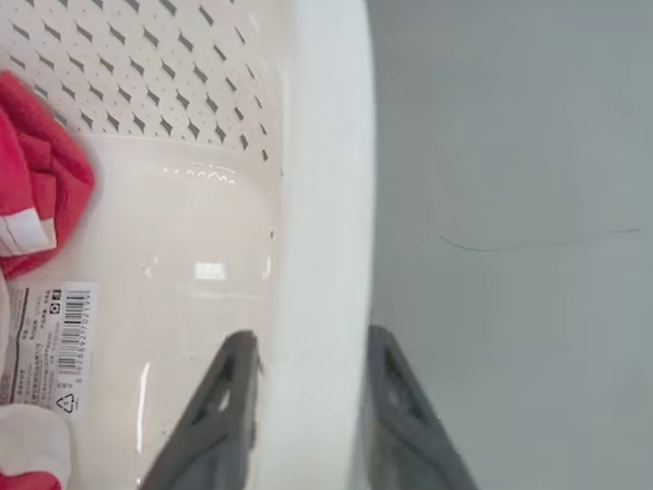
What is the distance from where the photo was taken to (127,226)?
0.221 meters

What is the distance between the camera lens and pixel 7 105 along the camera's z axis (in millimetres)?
190

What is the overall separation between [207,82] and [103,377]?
0.409 feet

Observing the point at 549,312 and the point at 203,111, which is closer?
the point at 203,111

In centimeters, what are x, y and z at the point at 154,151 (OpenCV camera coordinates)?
(-7.0, -3.8, 21.7)

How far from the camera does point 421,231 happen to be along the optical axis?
0.224 m

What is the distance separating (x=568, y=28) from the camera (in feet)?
0.759

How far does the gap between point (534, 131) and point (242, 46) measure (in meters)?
0.135

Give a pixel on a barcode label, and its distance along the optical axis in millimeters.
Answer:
(50, 345), 209 millimeters

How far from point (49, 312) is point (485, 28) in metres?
0.219

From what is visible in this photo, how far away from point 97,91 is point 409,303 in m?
0.144

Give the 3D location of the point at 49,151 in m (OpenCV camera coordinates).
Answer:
(-0.107, -0.036, 0.201)

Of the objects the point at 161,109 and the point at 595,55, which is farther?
the point at 595,55

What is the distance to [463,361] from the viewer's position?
0.703 feet

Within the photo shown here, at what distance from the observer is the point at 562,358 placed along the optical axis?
0.211 m

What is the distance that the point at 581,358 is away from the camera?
8.26 inches

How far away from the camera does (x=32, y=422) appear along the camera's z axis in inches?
7.40
